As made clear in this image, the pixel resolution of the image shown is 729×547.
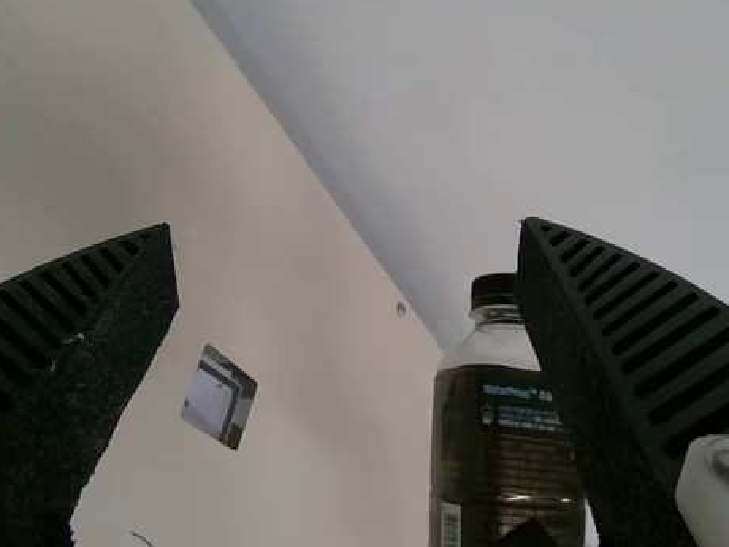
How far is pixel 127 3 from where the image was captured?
40.0 cm

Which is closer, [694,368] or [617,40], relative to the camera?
[694,368]

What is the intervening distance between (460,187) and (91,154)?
35.0cm

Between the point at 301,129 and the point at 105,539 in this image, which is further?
the point at 301,129

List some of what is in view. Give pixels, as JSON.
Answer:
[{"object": "bottle", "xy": [482, 482]}]

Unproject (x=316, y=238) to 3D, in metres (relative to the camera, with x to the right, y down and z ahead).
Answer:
(-0.045, -0.033, 0.578)

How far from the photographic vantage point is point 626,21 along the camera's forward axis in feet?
1.44

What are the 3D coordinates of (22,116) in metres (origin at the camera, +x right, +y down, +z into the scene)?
(-0.184, -0.085, 0.334)

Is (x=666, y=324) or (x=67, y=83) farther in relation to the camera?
(x=67, y=83)

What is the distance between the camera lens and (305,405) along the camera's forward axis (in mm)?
539

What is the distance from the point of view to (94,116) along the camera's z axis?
37.3cm

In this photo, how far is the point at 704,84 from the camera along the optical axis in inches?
18.54

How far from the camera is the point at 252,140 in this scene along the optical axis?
0.51 m

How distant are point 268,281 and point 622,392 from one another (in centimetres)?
44.1

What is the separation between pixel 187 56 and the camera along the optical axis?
0.45 meters

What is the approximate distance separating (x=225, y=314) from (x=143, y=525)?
147 millimetres

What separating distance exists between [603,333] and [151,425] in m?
0.35

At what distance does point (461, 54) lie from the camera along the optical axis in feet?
1.58
